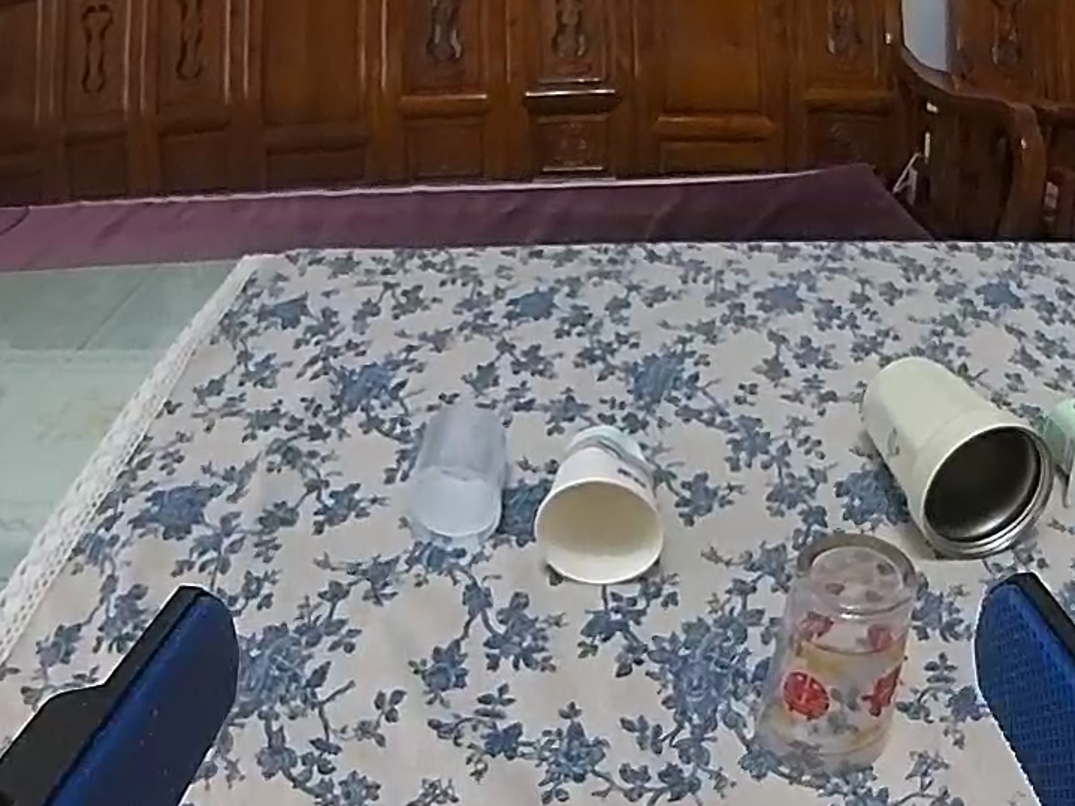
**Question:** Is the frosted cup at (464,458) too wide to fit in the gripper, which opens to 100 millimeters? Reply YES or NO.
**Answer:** NO

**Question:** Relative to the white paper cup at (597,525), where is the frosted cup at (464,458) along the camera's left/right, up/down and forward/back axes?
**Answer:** 80 millimeters left / 32 millimeters up / 40 millimeters forward

